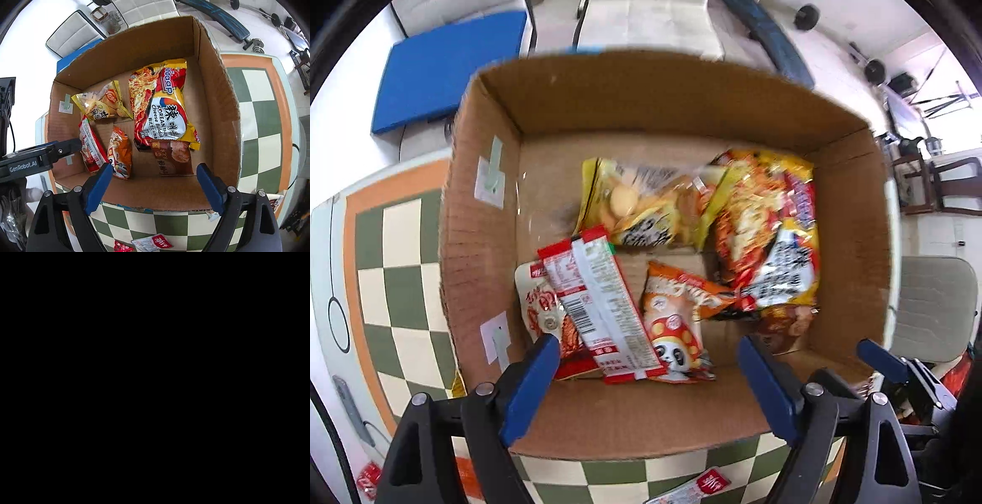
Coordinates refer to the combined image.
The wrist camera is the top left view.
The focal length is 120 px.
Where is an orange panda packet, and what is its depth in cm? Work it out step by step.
Pixel: (120, 152)
Opposite edges: (107, 152), (132, 152)
Span in pixels = 132 - 107 = 25 px
Actual span ≈ 4.7 cm
Distance from the camera = focal length · actual span / span in pixels = 120 · 4.7 / 25 = 22.6 cm
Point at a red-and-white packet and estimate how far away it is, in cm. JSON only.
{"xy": [91, 143], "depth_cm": 22.5}
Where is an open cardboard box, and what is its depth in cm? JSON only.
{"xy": [218, 108], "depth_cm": 13.7}
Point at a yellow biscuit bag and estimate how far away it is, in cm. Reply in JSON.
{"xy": [100, 104], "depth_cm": 19.7}
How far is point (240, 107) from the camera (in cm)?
16.4
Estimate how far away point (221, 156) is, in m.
0.145
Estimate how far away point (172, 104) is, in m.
0.164
